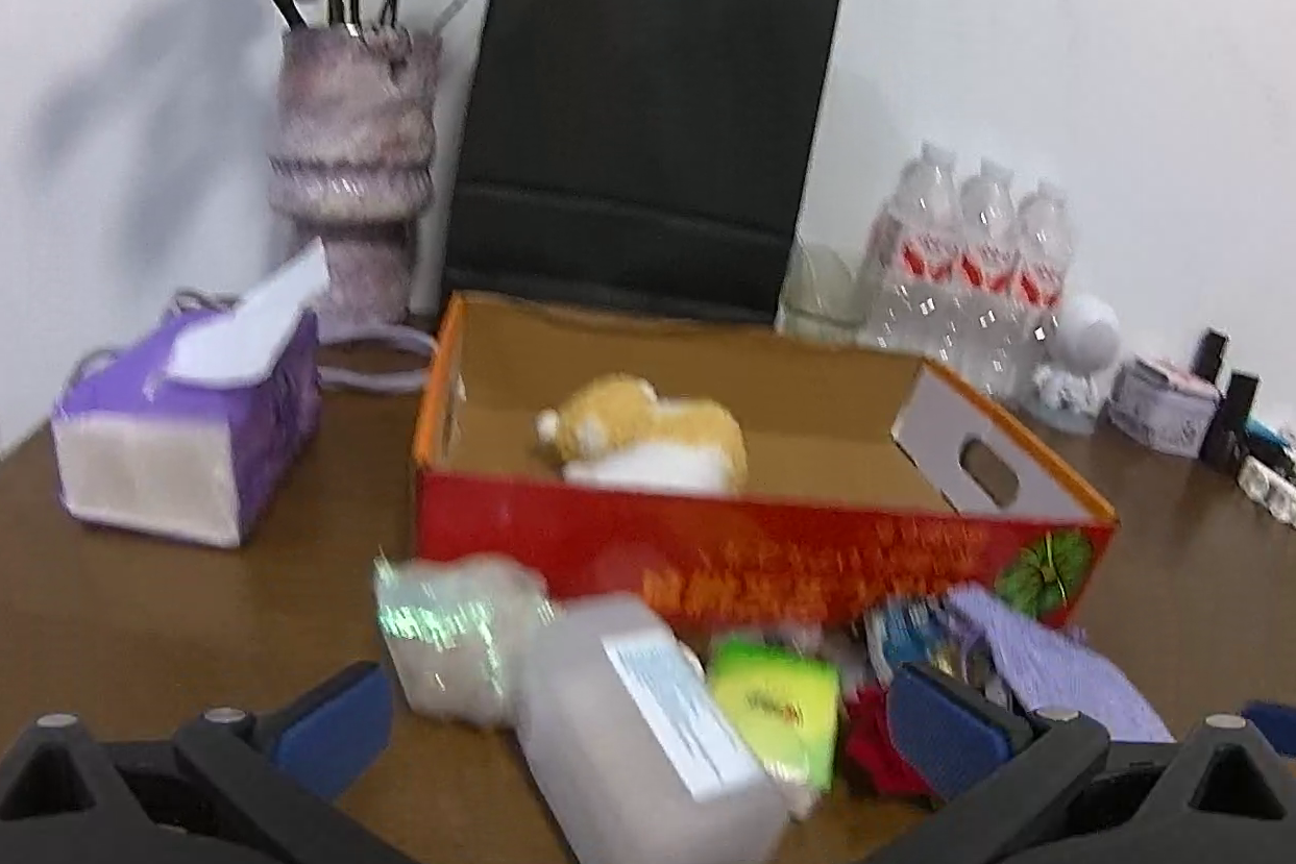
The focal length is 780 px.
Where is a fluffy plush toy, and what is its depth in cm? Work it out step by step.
Position in the image: (615, 433)
Opposite edges: (537, 423), (744, 443)
Size in pixels = √((744 - 537)² + (443 - 423)²) = 208 px
Real size ≈ 10.9 cm
Distance from the camera = focal length · real size / size in pixels = 780 · 10.9 / 208 = 40.9 cm
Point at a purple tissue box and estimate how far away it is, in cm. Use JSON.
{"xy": [152, 451], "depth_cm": 28.5}
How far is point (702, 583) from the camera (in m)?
0.303
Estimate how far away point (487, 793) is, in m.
0.230
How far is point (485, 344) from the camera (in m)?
0.468
